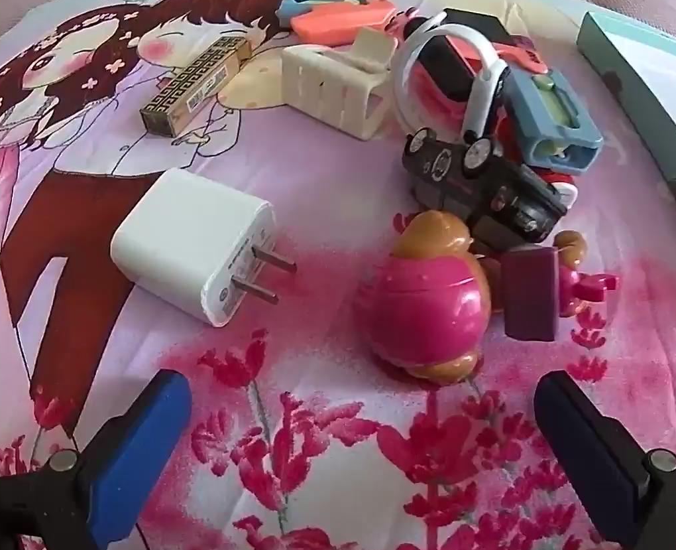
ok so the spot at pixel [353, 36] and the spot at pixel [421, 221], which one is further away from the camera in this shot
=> the spot at pixel [353, 36]
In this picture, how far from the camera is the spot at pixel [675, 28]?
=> approx. 349 mm
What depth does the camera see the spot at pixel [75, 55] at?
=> approx. 220 mm
